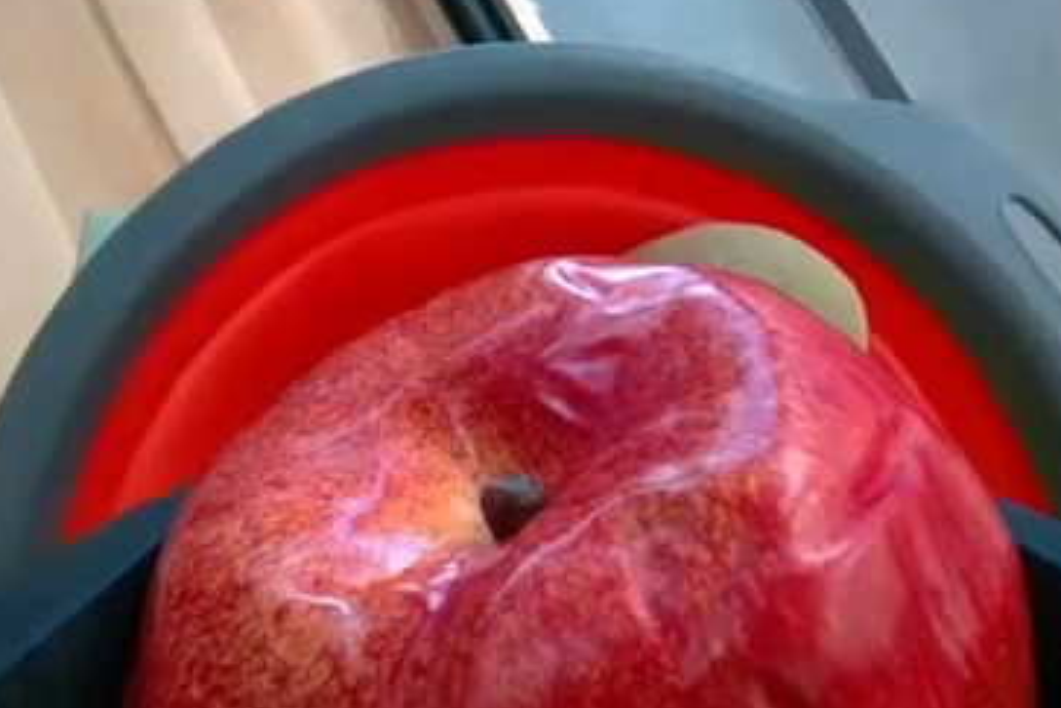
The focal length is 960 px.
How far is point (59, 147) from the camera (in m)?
0.36
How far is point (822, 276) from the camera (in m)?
0.15
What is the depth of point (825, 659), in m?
0.06
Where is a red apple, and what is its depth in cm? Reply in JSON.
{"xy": [586, 607], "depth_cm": 6.5}
